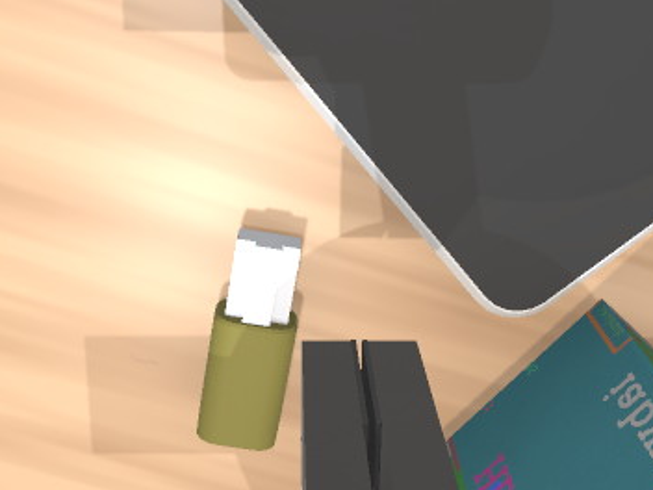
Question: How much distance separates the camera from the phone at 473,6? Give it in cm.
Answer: It's about 16.2 centimetres away.

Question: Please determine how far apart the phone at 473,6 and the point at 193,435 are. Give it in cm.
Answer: It comes to 10.0 centimetres.

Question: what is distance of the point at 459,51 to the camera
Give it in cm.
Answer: I'd say 16.5 centimetres.

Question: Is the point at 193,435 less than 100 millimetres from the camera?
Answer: No

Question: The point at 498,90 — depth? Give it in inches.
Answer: 6.6 inches or so.

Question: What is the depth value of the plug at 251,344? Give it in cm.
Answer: It's about 17.7 centimetres away.

